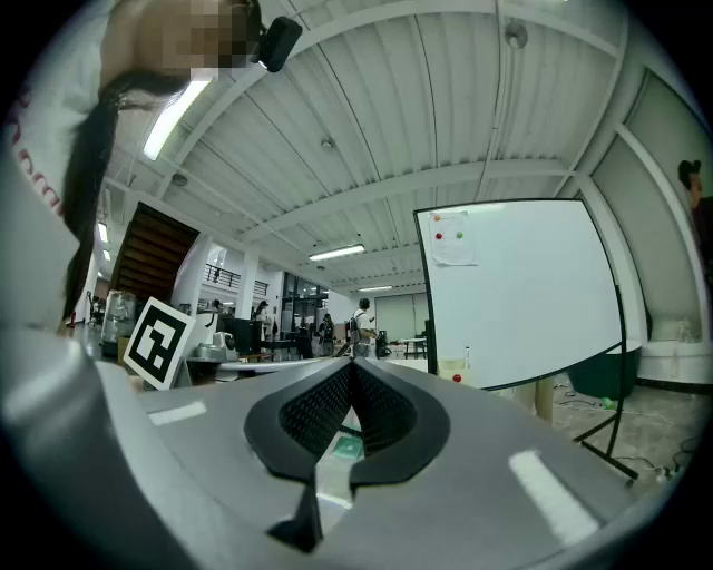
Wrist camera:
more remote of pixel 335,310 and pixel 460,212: Pixel 335,310
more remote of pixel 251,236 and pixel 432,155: Pixel 251,236
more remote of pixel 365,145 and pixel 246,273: Pixel 246,273
